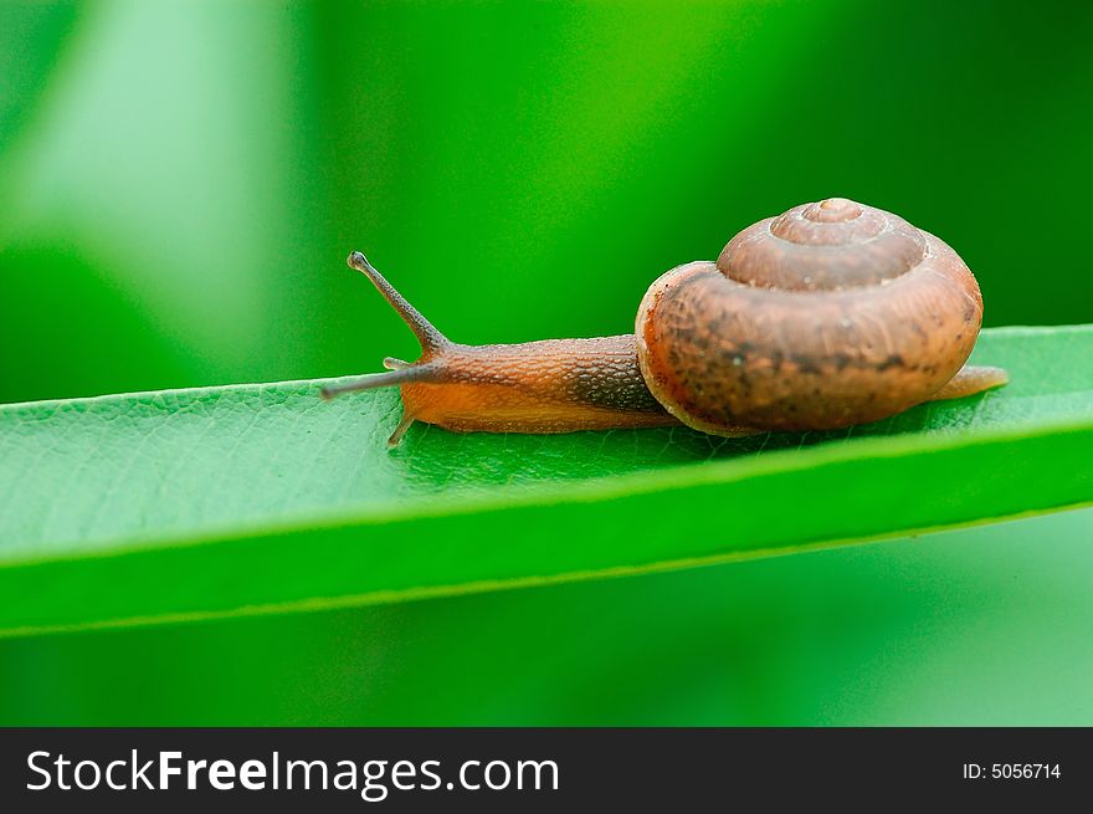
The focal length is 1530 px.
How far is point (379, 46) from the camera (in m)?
0.084
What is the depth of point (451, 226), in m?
0.085
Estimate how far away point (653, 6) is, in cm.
8.5
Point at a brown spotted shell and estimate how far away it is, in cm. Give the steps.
Pixel: (810, 322)
Edges: (639, 357), (976, 290)
Span in the image = √((976 − 639)² + (357 − 290)²) = 344 px
Real span ≈ 1.6 cm
Distance from the camera = focal length × real span / span in the image = 1530 × 1.6 / 344 = 7.1 cm
